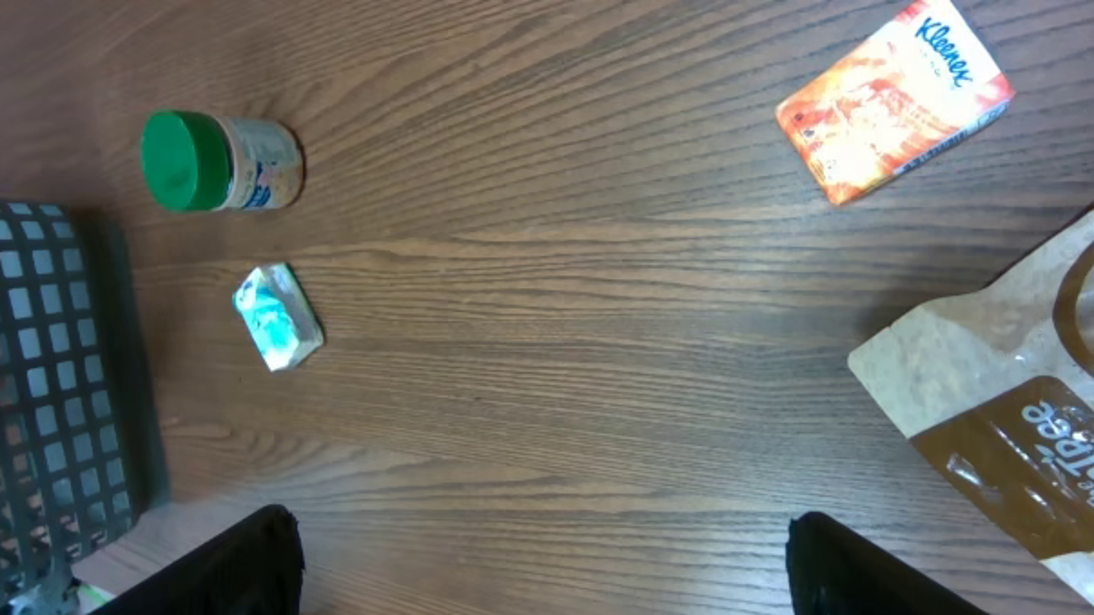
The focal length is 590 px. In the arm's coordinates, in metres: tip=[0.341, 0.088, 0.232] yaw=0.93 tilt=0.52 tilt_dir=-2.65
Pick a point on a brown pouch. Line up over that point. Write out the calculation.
Brown pouch: pixel (1002, 374)
Where the gripper would land: (774, 304)
Error right in the picture ≈ 0.091 m
Error up in the picture ≈ -0.011 m
Picture right, in the arm's axes = (cos(yaw), sin(yaw)) = (cos(0.93), sin(0.93)) = (0.598, 0.802)
Picture up, in the arm's axes = (-sin(yaw), cos(yaw)) = (-0.802, 0.598)
Move = error right * picture right + error up * picture up = 0.091 * (0.598, 0.802) + (-0.011) * (-0.802, 0.598) = (0.063, 0.066) m
Target = tip + move = (0.341, 0.088) + (0.063, 0.066) = (0.404, 0.154) m
Distance to move = sqrt(0.063^2 + 0.066^2) = 0.091 m
Lined up before the move (within 0.02 m)? 0.091 >= 0.02, so no
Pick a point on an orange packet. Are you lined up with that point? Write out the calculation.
Orange packet: pixel (917, 89)
Where the gripper would land: (774, 304)
Error right in the picture ≈ 0.051 m
Error up in the picture ≈ 0.097 m
Picture right, in the arm's axes = (cos(yaw), sin(yaw)) = (cos(0.93), sin(0.93)) = (0.598, 0.802)
Picture up, in the arm's axes = (-sin(yaw), cos(yaw)) = (-0.802, 0.598)
Move = error right * picture right + error up * picture up = 0.051 * (0.598, 0.802) + 0.097 * (-0.802, 0.598) = (-0.047, 0.099) m
Target = tip + move = (0.341, 0.088) + (-0.047, 0.099) = (0.294, 0.187) m
Distance to move = sqrt((-0.047)^2 + 0.099^2) = 0.110 m
Lined up (within 0.02 m)? 0.110 >= 0.02, so no
